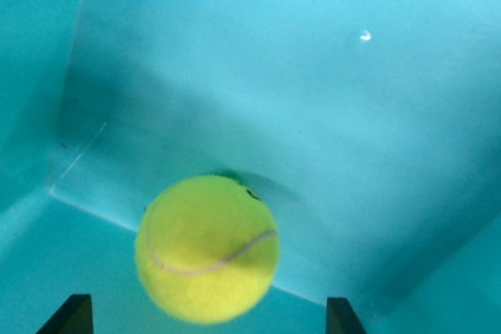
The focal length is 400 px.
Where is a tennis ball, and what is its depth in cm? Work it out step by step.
Position in the image: (207, 247)
Opposite edges: (207, 175), (207, 324)
Size in the image = 324 - 175 = 149 px
Actual size ≈ 6.7 cm
Depth = focal length * actual size / size in the image = 400 * 6.7 / 149 = 18.0 cm
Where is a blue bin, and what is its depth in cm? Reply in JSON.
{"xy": [9, 67], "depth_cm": 14.1}
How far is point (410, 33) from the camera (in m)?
0.156
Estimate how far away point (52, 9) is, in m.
0.150
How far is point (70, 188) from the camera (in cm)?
22.4
